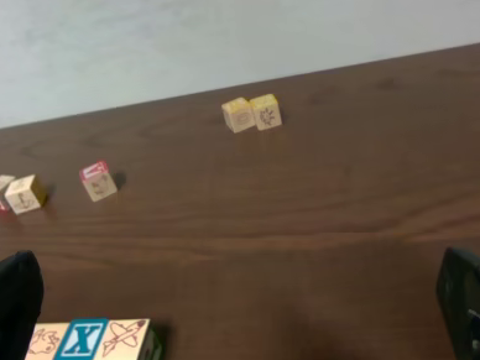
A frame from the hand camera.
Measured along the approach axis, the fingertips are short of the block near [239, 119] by 382 mm.
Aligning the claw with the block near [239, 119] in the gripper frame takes 7 mm right and 112 mm down.
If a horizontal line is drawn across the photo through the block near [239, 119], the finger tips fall below it.
